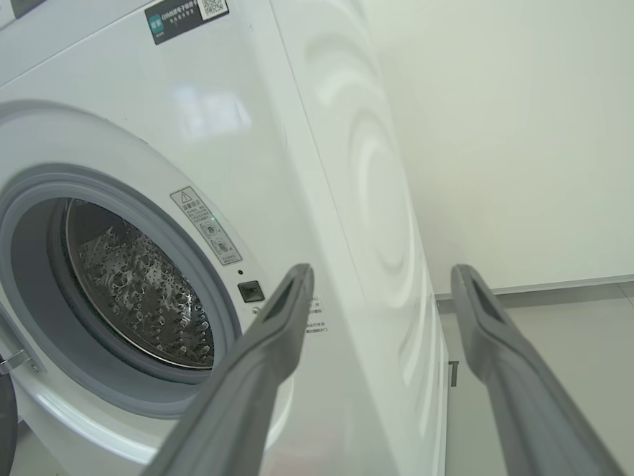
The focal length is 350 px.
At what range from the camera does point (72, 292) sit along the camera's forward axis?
0.545m

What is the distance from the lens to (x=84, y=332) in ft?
1.758

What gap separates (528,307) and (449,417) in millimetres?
443

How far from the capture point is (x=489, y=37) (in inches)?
28.29

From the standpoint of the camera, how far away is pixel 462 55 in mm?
747

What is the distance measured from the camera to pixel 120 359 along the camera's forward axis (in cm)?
55.2

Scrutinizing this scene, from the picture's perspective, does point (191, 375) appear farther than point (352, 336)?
Yes

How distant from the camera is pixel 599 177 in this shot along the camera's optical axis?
2.353 feet

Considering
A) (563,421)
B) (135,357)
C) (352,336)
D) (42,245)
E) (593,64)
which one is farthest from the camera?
(593,64)

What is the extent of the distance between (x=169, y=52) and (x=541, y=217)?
820 millimetres

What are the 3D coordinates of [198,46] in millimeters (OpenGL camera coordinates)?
(-83, 134, -271)

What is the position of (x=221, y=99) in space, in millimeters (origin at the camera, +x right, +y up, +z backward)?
(-70, 101, -279)

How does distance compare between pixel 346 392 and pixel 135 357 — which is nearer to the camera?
pixel 346 392

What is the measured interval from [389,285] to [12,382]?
0.540 metres

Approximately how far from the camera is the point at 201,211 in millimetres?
337

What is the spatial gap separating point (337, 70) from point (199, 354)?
17.90 inches

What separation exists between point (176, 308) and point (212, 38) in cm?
42.8

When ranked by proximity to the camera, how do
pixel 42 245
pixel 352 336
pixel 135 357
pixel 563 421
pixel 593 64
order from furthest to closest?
pixel 593 64, pixel 135 357, pixel 42 245, pixel 352 336, pixel 563 421

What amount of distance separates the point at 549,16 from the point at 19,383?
1.110m

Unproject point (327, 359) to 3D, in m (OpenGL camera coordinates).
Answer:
(0.008, -0.114, -0.326)

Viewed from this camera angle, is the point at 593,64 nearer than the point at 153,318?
No

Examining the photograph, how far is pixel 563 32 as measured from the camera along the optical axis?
26.25 inches

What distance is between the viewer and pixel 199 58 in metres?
0.274
